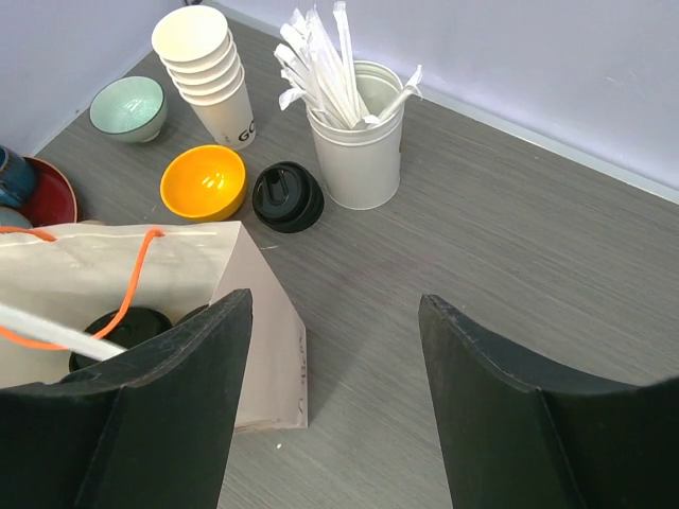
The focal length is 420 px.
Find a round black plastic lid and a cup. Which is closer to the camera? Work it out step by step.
Round black plastic lid: pixel (289, 202), depth ≈ 52.1 cm
Cup: pixel (17, 174), depth ≈ 57.8 cm
Depths: 52.1 < 57.8
Closer to the camera: round black plastic lid
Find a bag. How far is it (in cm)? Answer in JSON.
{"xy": [69, 280], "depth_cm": 32.5}
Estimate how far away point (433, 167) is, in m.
0.580
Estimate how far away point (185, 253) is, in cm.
29.0
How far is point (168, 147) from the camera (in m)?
0.635
